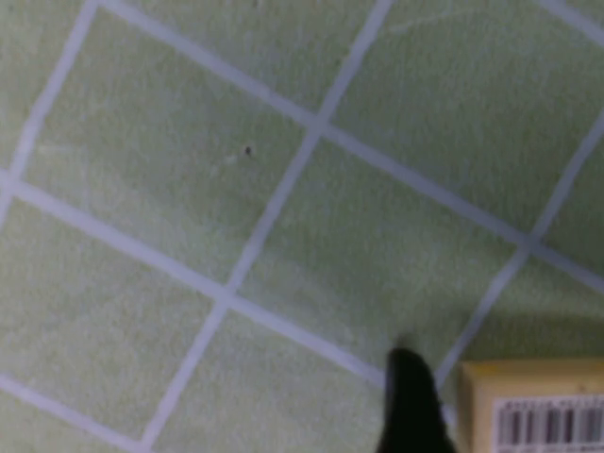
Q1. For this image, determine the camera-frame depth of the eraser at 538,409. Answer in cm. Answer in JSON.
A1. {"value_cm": 11.9}

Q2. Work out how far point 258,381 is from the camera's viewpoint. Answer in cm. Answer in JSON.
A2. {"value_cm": 13.4}

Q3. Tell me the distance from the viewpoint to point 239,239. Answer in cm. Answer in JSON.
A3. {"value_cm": 12.8}

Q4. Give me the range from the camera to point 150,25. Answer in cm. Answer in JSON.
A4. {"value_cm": 12.0}

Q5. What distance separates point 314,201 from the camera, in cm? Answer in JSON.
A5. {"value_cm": 12.6}

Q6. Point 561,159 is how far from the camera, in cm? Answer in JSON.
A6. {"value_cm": 12.2}

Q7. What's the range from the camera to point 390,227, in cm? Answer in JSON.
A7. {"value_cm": 12.7}

